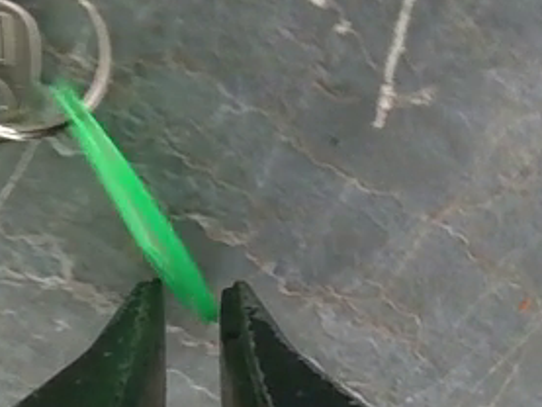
Q1. For the spot at pixel (208, 222) and the spot at pixel (73, 2), which is farther from the camera? Reply in plain English.
A1. I think the spot at pixel (208, 222).

Q2. How far from the camera would you say the spot at pixel (47, 359) is in millimeters? Reply in plain English.
A2. Roughly 149 millimetres from the viewpoint.

Q3. Looking at this photo, what's the depth of the spot at pixel (333, 92) in millimeters? Reply in plain English.
A3. 143 millimetres.

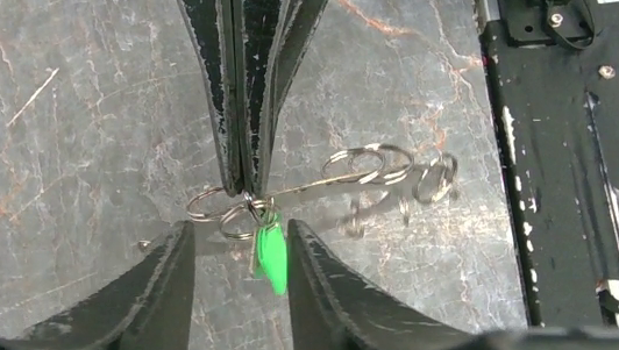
Q4. For the spot at pixel (72, 179) and the spot at pixel (347, 334), which is farther from the camera? Reply in plain English.
A4. I think the spot at pixel (72, 179).

Q5. How far from the camera would you say the spot at pixel (390, 131) is in millimeters? Reply in plain English.
A5. Roughly 405 millimetres from the viewpoint.

Q6. Looking at this photo, what's the depth of the spot at pixel (462, 118) in millimeters? Reply in plain English.
A6. 407 millimetres.

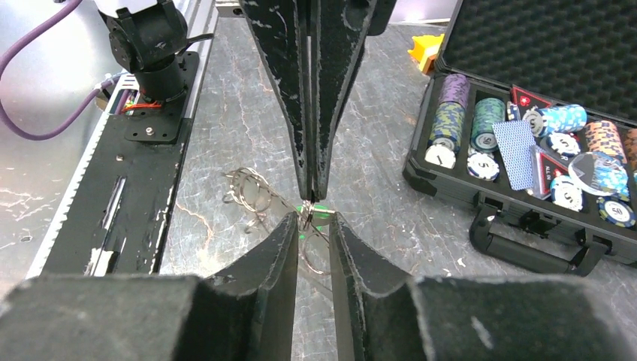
Q7. For the spot at pixel (384, 45) and the spot at pixel (40, 132), which is farther from the camera? Reply in plain English.
A7. I think the spot at pixel (384, 45).

Q8. How far from the camera would you say the spot at pixel (478, 163) is in millimeters? Reply in plain English.
A8. Roughly 402 millimetres from the viewpoint.

Q9. Looking at this photo, what's the depth of the spot at pixel (303, 283) in millimeters? Reply in plain English.
A9. 354 millimetres.

